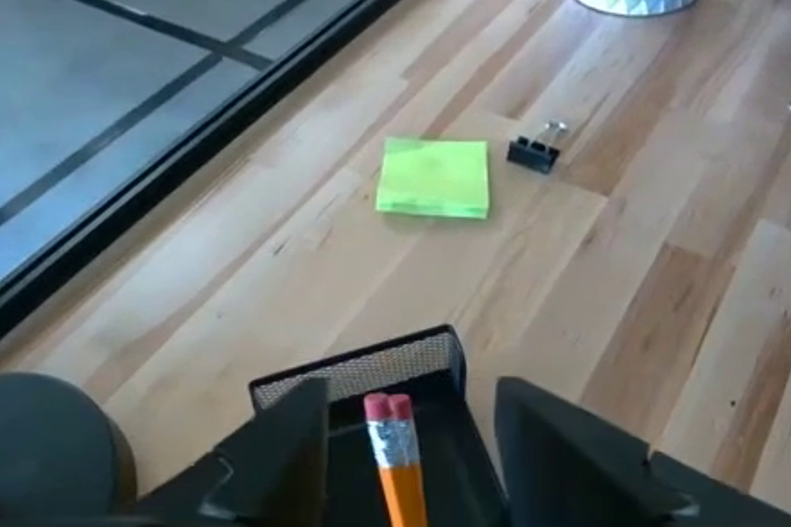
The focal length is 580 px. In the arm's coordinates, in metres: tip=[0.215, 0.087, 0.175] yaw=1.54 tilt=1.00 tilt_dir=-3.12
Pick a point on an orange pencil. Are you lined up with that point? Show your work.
Orange pencil: pixel (388, 407)
Where the gripper would land if lowered vertically: (426, 518)
Error right in the image ≈ -0.010 m
Error up in the image ≈ 0.025 m
Image right, in the arm's axes = (cos(yaw), sin(yaw)) = (cos(1.54), sin(1.54)) = (0.031, 1.000)
Image up, in the arm's axes = (-sin(yaw), cos(yaw)) = (-1.000, 0.031)
Move = error right * image right + error up * image up = -0.010 * (0.031, 1.000) + 0.025 * (-1.000, 0.031) = (-0.025, -0.009) m
Target = tip + move = (0.215, 0.087) + (-0.025, -0.009) = (0.190, 0.078) m
Distance to move = sqrt((-0.025)^2 + (-0.009)^2) = 0.027 m
Lined up (within 0.02 m)? 0.027 >= 0.02, so no
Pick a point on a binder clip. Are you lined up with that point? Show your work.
Binder clip: pixel (535, 155)
Where the gripper would land if lowered vertically: (426, 518)
Error right in the image ≈ 0.092 m
Error up in the image ≈ 0.286 m
Image right, in the arm's axes = (cos(yaw), sin(yaw)) = (cos(1.54), sin(1.54)) = (0.031, 1.000)
Image up, in the arm's axes = (-sin(yaw), cos(yaw)) = (-1.000, 0.031)
Move = error right * image right + error up * image up = 0.092 * (0.031, 1.000) + 0.286 * (-1.000, 0.031) = (-0.283, 0.101) m
Target = tip + move = (0.215, 0.087) + (-0.283, 0.101) = (-0.068, 0.188) m
Distance to move = sqrt((-0.283)^2 + 0.101^2) = 0.300 m
Lined up (within 0.02 m)? 0.300 >= 0.02, so no
